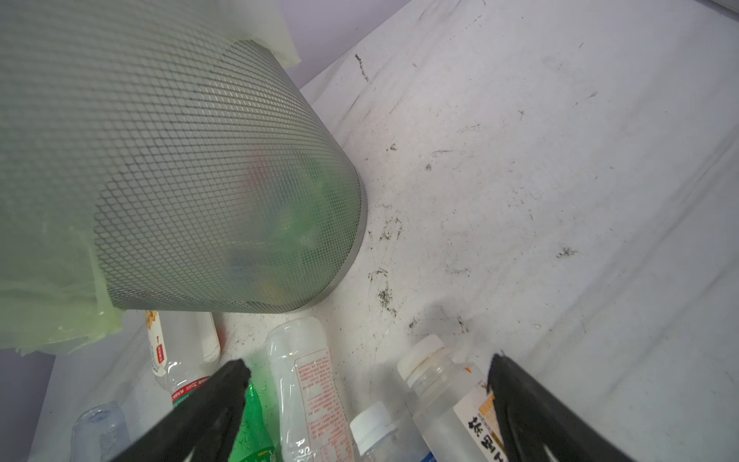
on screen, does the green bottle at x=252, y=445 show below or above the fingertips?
below
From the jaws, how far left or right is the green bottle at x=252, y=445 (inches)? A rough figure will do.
4 left
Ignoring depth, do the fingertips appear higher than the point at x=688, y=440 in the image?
yes
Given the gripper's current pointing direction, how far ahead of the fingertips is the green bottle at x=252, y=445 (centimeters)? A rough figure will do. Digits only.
6
